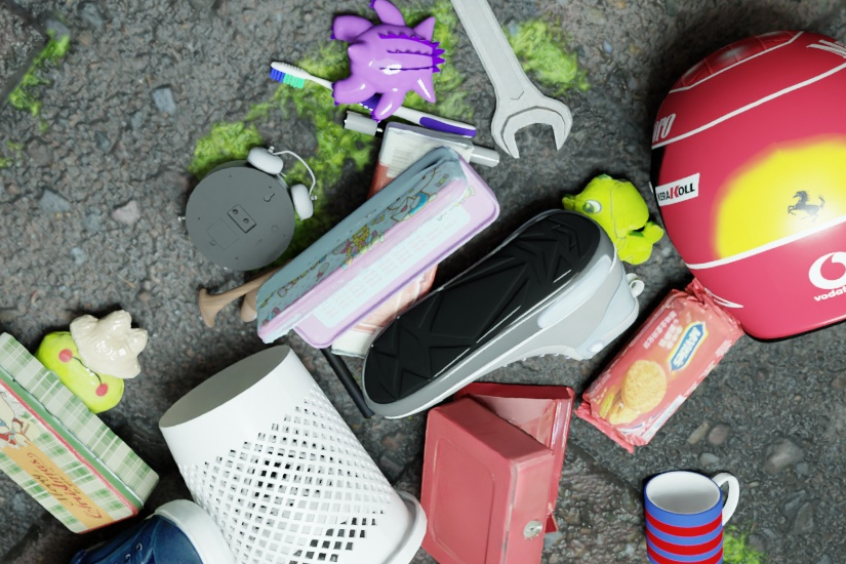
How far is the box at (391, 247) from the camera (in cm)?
77.1
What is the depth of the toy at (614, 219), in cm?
85.5
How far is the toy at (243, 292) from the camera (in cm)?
85.4
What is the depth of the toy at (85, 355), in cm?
86.7
